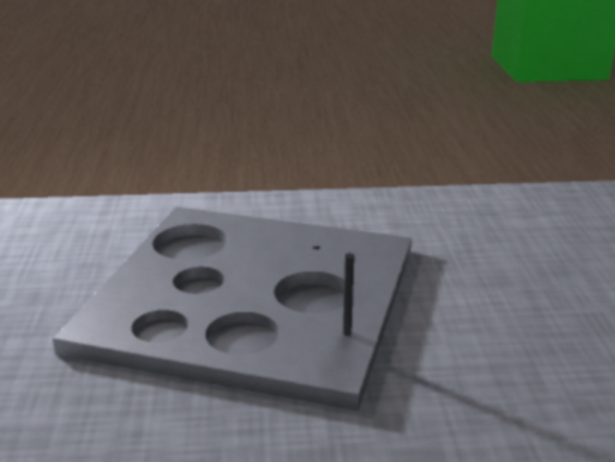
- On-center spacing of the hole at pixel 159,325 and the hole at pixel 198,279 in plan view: 5.1 centimeters
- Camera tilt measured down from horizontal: 28 deg
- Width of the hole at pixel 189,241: 4.9 centimeters
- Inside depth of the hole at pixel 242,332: 0.7 centimeters
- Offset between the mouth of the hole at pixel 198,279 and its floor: 0.8 centimeters
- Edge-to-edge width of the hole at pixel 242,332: 4.1 centimeters
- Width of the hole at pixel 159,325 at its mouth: 3.2 centimeters
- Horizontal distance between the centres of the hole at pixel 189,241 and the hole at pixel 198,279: 5.0 centimeters
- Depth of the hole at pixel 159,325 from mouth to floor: 0.7 centimeters
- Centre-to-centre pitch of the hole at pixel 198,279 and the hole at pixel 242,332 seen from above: 6.3 centimeters
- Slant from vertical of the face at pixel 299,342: 90 deg
